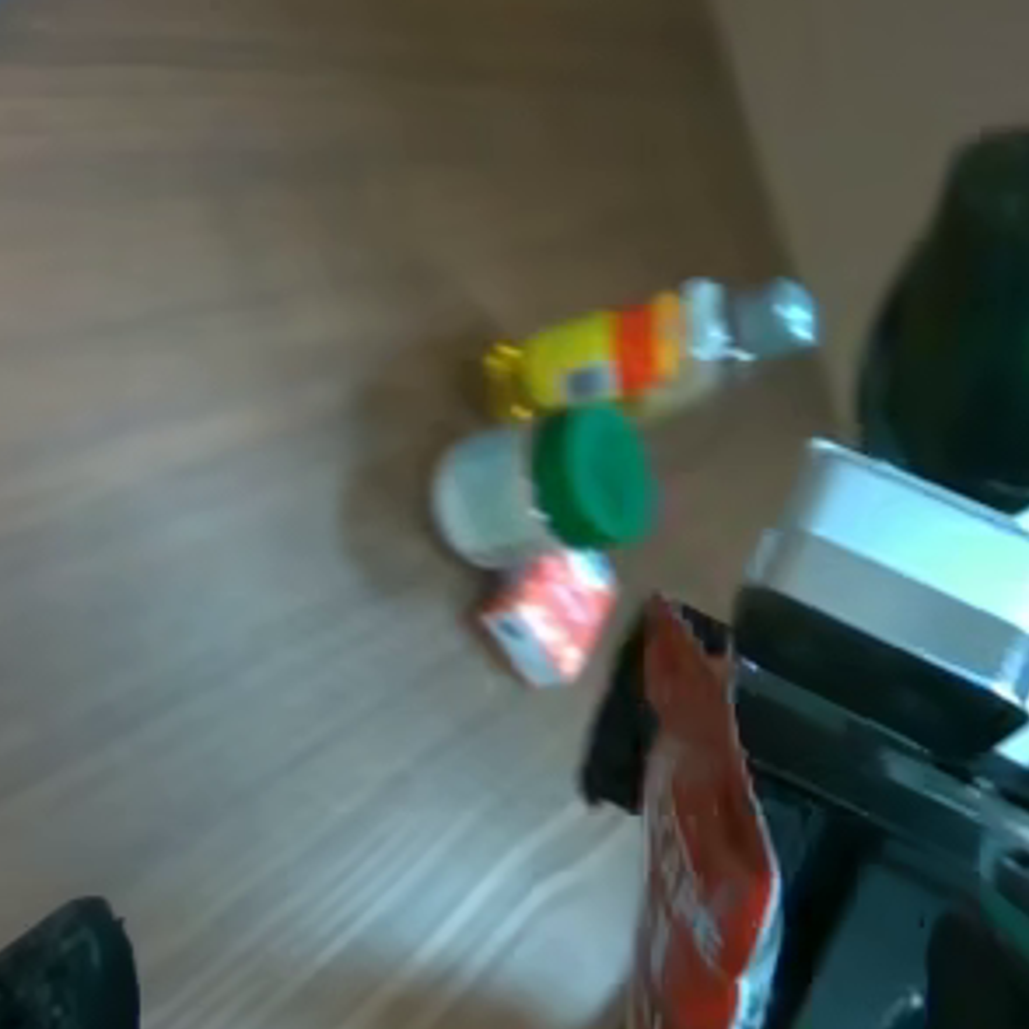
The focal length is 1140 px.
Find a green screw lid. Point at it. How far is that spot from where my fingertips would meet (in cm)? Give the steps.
Where the fingertips would meet: at (523, 953), depth ≈ 9.5 cm
Green screw lid: at (589, 460), depth ≈ 49.7 cm
Forward = object depth - fingertip depth = 49.7 - 9.5 = 40.2 cm
Right of the fingertips ≈ 2.5 cm
Down from the fingertips ≈ -7.4 cm
Distance = √(forward² + right² + down²) = √(40.2² + 2.5² + (-7.4)²) = 41.0 cm
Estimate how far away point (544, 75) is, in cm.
67.4
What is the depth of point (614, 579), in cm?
64.0
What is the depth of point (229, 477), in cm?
44.1
